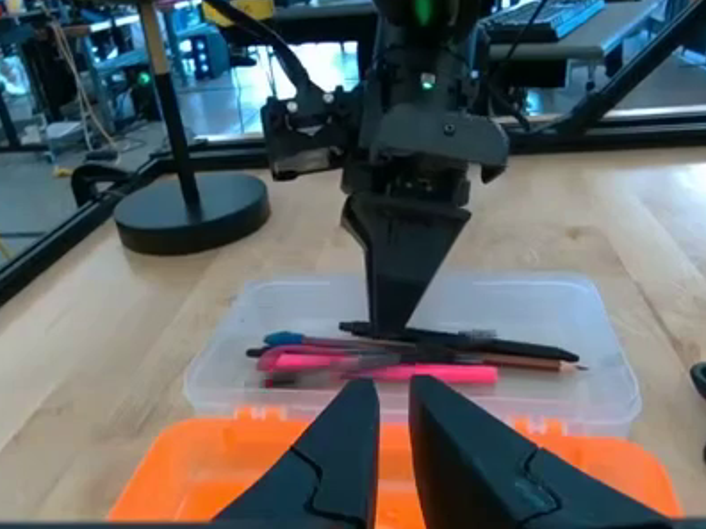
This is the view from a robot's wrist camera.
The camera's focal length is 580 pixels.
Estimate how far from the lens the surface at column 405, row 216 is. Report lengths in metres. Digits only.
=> 0.299
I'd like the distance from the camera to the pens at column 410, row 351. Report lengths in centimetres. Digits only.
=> 34.9
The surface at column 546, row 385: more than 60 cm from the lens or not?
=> Nope
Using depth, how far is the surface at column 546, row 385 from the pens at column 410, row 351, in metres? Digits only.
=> 0.079
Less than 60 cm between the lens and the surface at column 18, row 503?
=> Yep
